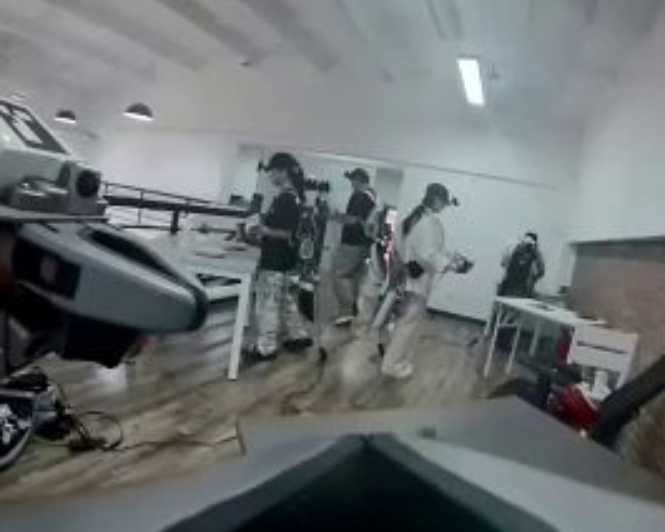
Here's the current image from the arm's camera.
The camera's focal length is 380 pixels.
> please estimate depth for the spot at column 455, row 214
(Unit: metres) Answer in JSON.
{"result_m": 5.10}
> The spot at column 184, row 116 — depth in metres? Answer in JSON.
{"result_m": 5.42}
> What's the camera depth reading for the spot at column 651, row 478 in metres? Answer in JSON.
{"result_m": 0.62}
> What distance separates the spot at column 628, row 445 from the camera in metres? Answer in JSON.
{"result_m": 1.70}
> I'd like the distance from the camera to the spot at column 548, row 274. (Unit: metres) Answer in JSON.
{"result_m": 4.64}
